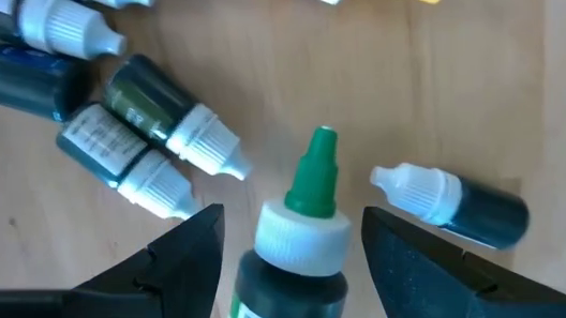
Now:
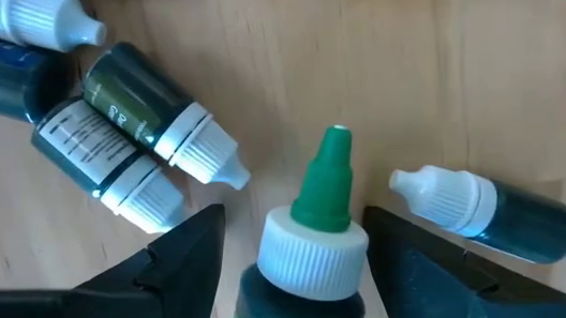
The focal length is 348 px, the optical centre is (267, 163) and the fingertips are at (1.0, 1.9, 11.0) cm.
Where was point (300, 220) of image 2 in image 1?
[293, 207]
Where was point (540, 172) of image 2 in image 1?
[501, 171]
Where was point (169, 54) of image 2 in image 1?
[180, 63]
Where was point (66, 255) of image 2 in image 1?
[82, 243]
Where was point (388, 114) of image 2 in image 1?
[369, 118]
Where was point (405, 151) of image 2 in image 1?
[384, 151]
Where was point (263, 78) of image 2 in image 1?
[261, 85]
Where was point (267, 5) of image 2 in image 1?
[266, 24]
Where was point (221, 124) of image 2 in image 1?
[225, 123]
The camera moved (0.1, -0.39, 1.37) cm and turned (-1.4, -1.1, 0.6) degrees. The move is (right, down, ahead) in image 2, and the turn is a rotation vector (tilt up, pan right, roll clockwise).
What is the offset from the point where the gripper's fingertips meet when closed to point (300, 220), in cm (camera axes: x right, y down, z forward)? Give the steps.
In image 1: (293, 207)
Lens distortion: small
With the camera's turn undone = (293, 207) rotated by (1.4, 1.1, -0.6) degrees = (300, 198)
Shift in y = 198 - 220 = -22 px
Pixels from centre = 198 - 163 = 35 px
Depth = (focal length * move down - pixels from centre * move ahead) / shift = (348 * (-0.39) - 35 * 1.37) / (-22) = (-135.72 - 47.95) / (-22) = -183.67 / (-22) = 8.3 cm
Right of the camera = (x - centre x) * depth / focal length = (300 - 267) * 8.3 / 348 = 0.8 cm
Down from the camera = (y - centre y) * depth / focal length = (220 - 163) * 8.3 / 348 = 1.4 cm
From the fingertips = (right, down, depth) - fingertips = (0.8, 1.4, 8.3) - (1.0, 1.9, 11.0) = (-0.2, -0.5, -2.7) cm
Between the fingers? maybe
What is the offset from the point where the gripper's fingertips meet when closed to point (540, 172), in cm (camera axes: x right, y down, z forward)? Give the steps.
In image 1: (501, 171)
Lens distortion: small
With the camera's turn undone = (501, 171) rotated by (1.4, 1.1, -0.6) degrees = (511, 160)
Shift in x = 511 - 540 = -29 px
Pixels from centre = 511 - 267 = 244 px
Depth = (focal length * move right - pixels from centre * move ahead) / shift = (348 * 0.1 - 244 * 1.37) / (-29) = (34.8 - 334.28) / (-29) = -299.48 / (-29) = 10.3 cm
Right of the camera = (x - centre x) * depth / focal length = (540 - 267) * 10.3 / 348 = 8.1 cm
Down from the camera = (y - centre y) * depth / focal length = (172 - 163) * 10.3 / 348 = 0.3 cm
From the fingertips = (right, down, depth) - fingertips = (8.1, 0.3, 10.3) - (1.0, 1.9, 11.0) = (7.1, -1.6, -0.7) cm
Between the fingers? no
